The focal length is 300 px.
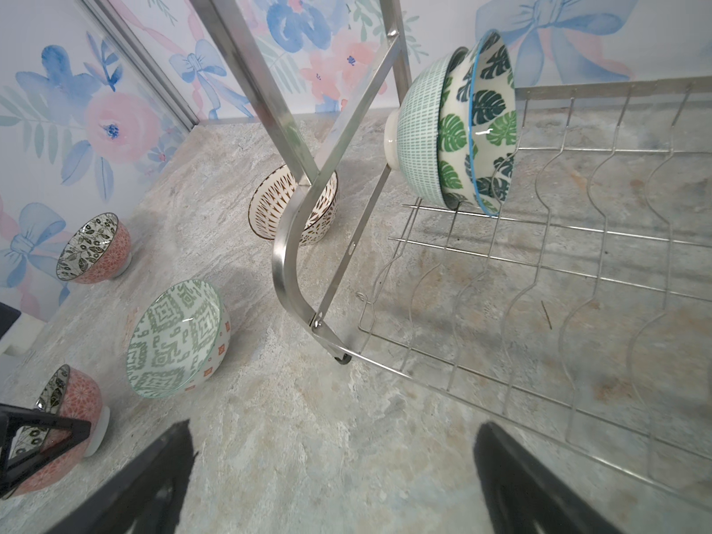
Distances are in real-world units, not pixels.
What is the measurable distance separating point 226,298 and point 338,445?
0.720 feet

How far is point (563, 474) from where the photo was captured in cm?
21.0

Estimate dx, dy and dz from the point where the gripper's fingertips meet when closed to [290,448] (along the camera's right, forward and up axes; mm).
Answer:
(-52, 171, -102)

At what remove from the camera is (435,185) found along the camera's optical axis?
23.1cm

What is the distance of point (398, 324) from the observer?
0.957 ft

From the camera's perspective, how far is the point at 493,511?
88mm

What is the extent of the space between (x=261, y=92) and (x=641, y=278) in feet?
1.00

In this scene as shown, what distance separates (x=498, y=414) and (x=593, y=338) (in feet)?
0.30

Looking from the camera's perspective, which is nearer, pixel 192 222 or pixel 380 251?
pixel 380 251

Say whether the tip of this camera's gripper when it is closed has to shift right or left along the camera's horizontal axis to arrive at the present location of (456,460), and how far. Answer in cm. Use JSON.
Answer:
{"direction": "right", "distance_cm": 8.2}

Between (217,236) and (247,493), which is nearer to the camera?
(247,493)

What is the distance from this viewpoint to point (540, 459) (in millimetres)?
217

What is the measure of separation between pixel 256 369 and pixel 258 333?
38 millimetres

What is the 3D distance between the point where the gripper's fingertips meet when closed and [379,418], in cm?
18.0

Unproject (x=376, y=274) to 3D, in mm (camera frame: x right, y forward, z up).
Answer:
(20, 326, -8)

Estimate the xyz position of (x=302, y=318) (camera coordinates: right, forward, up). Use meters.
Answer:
(-0.039, 0.212, -0.035)

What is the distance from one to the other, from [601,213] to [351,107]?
0.793 ft

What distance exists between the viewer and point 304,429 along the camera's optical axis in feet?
0.89

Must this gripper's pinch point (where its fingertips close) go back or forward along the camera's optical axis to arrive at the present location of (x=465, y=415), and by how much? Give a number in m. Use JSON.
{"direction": "forward", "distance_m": 0.147}

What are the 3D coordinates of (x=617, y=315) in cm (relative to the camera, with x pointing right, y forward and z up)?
(20.0, 24.5, -3.5)

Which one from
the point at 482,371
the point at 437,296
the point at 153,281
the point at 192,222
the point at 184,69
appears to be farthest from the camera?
the point at 184,69

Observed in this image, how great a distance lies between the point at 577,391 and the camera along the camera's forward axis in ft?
0.75

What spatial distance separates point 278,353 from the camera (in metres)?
0.32

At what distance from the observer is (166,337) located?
0.34 m

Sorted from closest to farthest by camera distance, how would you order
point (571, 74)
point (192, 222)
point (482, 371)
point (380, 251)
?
point (482, 371) → point (380, 251) → point (571, 74) → point (192, 222)

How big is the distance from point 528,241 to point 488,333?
0.313 ft

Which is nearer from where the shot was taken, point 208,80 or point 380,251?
point 380,251
